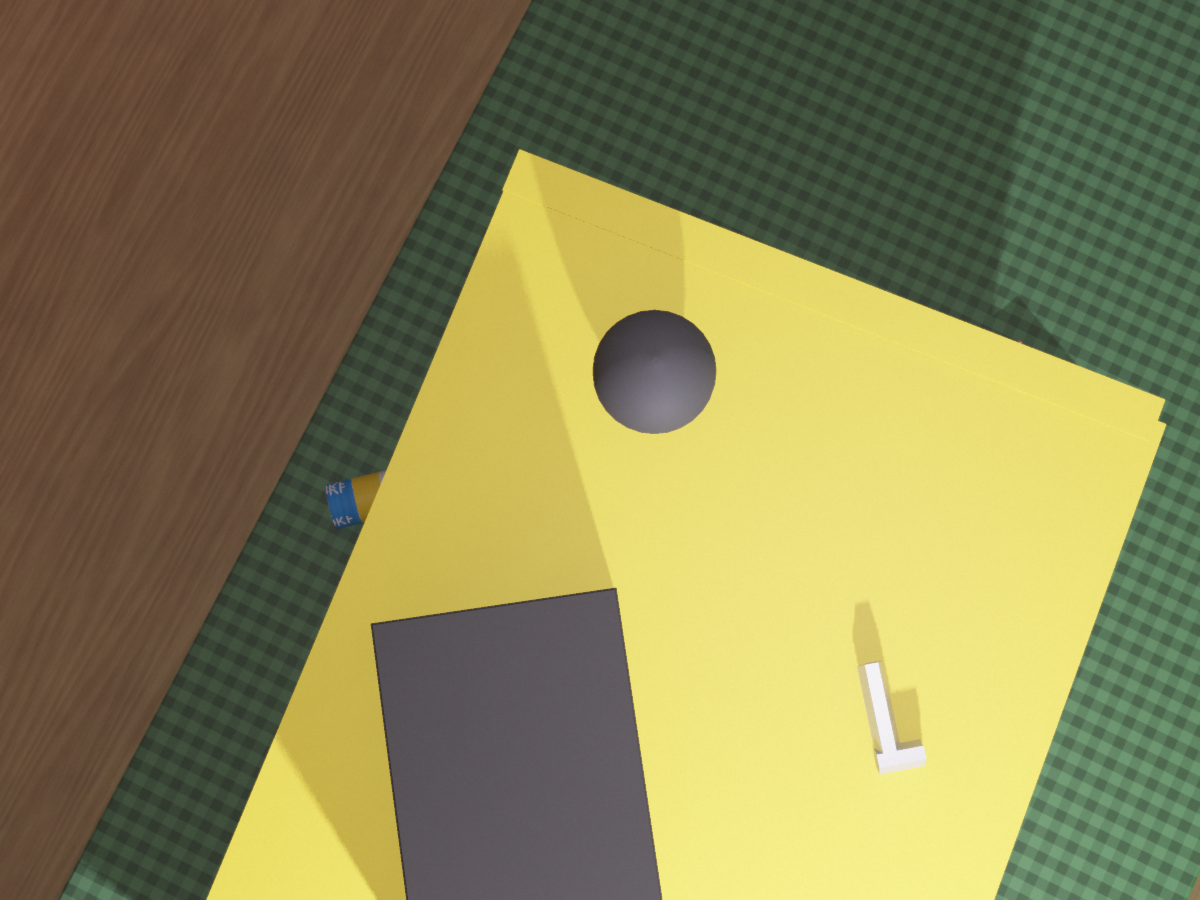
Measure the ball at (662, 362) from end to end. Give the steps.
Physical span ≈ 4.3 cm
Endpoints: (610, 415), (697, 328)
Span in pixels = √((697 - 610)² + (415 - 328)²) = 123 px
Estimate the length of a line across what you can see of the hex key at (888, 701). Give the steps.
Physical span ≈ 3.9 cm
Endpoints: (881, 661), (902, 769)
Span in pixels = √((902 - 881)² + (769 - 661)²) = 110 px
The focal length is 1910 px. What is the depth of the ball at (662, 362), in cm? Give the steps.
Depth = focal length × physical span / span in pixels = 1910 × 4.3 / 123 = 66.8 cm
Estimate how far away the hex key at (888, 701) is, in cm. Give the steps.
Depth = focal length × physical span / span in pixels = 1910 × 3.9 / 110 = 67.7 cm
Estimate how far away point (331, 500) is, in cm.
106.6
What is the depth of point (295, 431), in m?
1.709
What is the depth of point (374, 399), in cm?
110.0
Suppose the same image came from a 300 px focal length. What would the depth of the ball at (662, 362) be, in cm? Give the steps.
Depth = focal length × physical span / span in pixels = 300 × 4.3 / 123 = 10.5 cm
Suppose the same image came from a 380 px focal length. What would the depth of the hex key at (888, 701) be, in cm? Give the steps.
Depth = focal length × physical span / span in pixels = 380 × 3.9 / 110 = 13.5 cm
